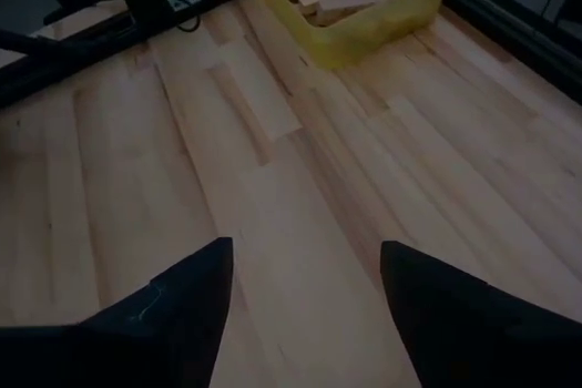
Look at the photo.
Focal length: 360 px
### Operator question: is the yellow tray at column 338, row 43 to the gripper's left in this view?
No.

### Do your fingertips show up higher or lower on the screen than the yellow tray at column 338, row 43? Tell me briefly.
In the photo, the fingertips appear lower than the yellow tray at column 338, row 43.

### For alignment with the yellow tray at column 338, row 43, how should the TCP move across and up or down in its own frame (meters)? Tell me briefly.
Go 0.061 m right and 0.068 m up.

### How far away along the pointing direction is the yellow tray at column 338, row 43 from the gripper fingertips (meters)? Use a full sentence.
Along the gripper's pointing direction, the yellow tray at column 338, row 43 lies ahead of the fingertips by 0.363 m.

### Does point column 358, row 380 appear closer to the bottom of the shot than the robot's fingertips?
Yes.

